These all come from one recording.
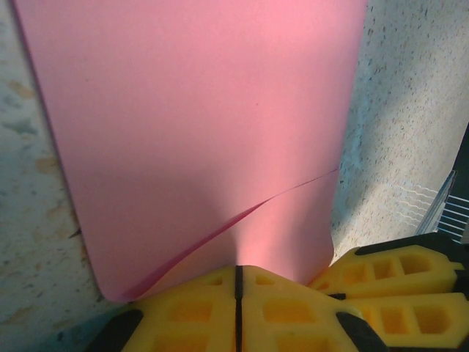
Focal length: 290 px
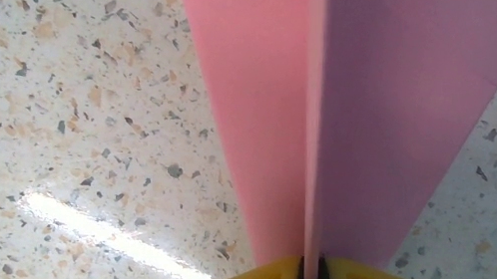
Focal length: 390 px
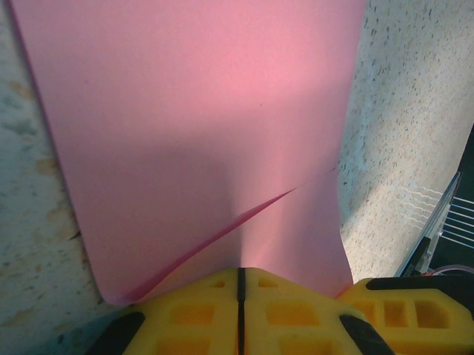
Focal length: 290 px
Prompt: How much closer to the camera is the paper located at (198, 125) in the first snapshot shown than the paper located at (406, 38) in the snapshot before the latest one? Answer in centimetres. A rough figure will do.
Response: 3 centimetres

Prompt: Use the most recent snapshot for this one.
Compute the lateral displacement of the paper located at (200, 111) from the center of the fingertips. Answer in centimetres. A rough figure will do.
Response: 1 centimetre left

